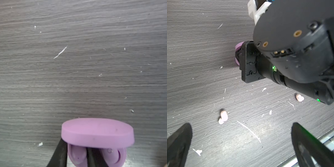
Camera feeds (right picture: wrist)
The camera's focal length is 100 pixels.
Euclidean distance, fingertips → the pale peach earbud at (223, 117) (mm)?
152 mm from the fingertips.
